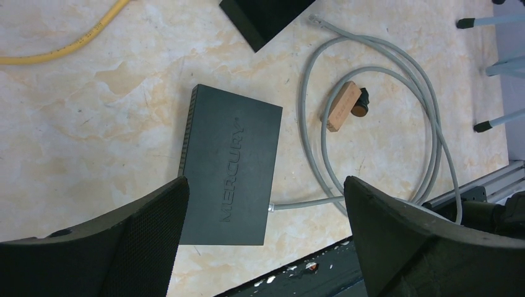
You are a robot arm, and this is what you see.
My fingers vs the wooden block: how far apart, left to right? Measure in cm. Roughly is fine.
right by 11 centimeters

In gripper-forward terms, how far away is the wooden block from the tips? Measure in cm. Roughly is fine.
roughly 21 centimeters

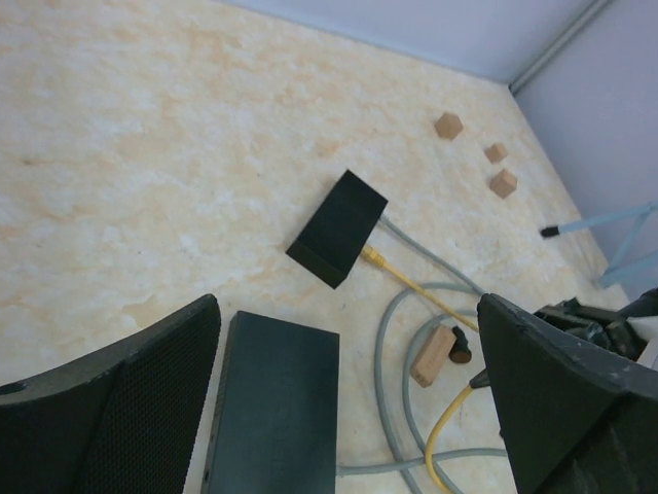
In gripper-forward terms, how far away is the ribbed black switch box at (325, 247) from the tips? Measure in cm. Roughly is fine.
roughly 22 centimeters

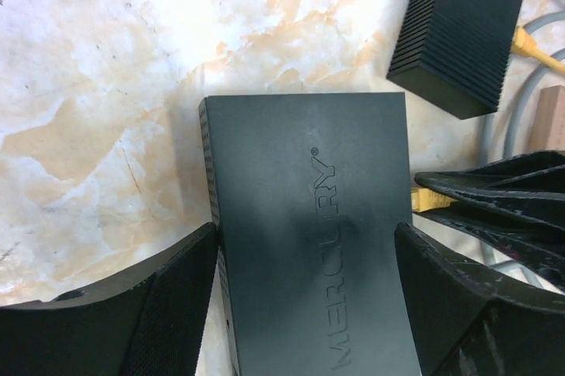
In gripper-forward terms, how far away is the wooden block from the tips? Measure in cm. Roughly is fine.
roughly 13 centimeters

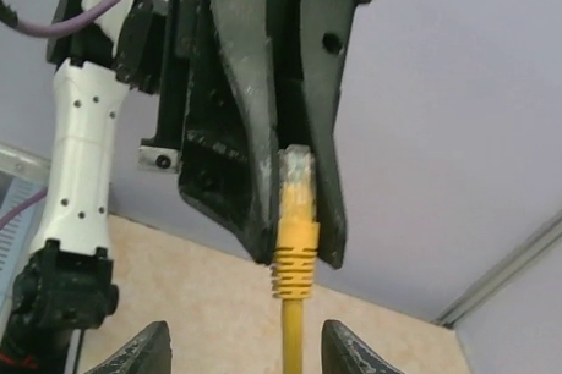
In gripper-forward terms, how far away is the yellow plug at (298, 227) from the tips? Measure in cm. Roughly is fine.
roughly 2 centimeters

